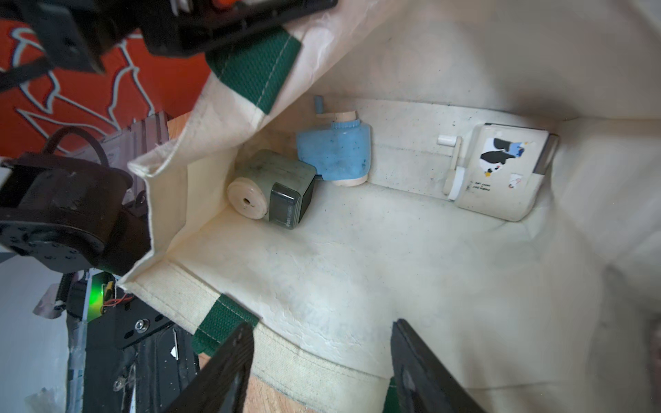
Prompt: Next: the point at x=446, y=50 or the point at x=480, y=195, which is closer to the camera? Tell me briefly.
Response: Pretty sure it's the point at x=446, y=50.

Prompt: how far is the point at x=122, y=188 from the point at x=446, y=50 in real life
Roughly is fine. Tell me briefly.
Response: Close to 329 mm.

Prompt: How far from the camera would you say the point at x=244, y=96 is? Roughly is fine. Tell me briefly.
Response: Depth: 129 mm.

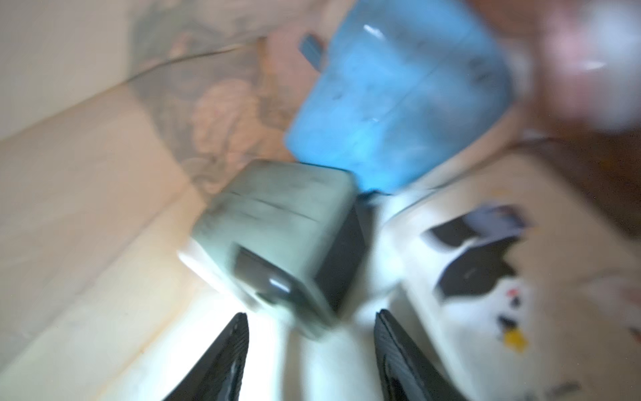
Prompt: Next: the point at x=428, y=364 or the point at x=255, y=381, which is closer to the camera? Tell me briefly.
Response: Pretty sure it's the point at x=428, y=364.

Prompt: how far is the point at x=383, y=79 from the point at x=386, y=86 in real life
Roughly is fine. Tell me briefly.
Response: Close to 3 mm.

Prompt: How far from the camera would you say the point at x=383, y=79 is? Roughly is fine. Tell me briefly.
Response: Depth: 92 mm.

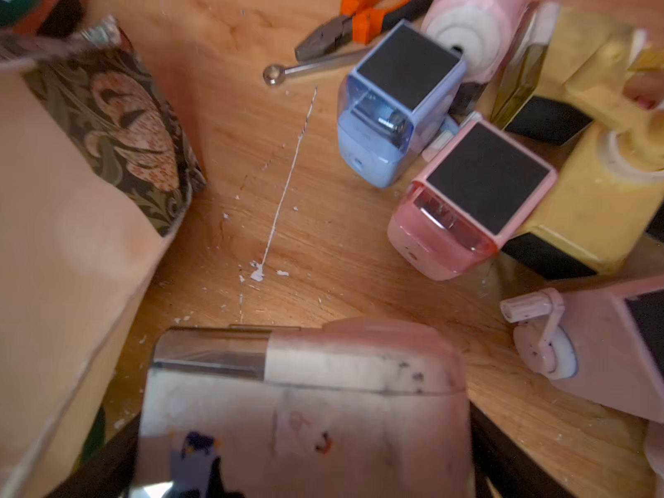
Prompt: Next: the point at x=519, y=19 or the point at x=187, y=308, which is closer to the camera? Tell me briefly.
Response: Pretty sure it's the point at x=519, y=19.

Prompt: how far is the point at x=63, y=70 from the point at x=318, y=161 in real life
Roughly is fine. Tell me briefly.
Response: Close to 171 mm.

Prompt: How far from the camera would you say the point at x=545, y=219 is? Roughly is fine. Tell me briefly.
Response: Depth: 161 mm.

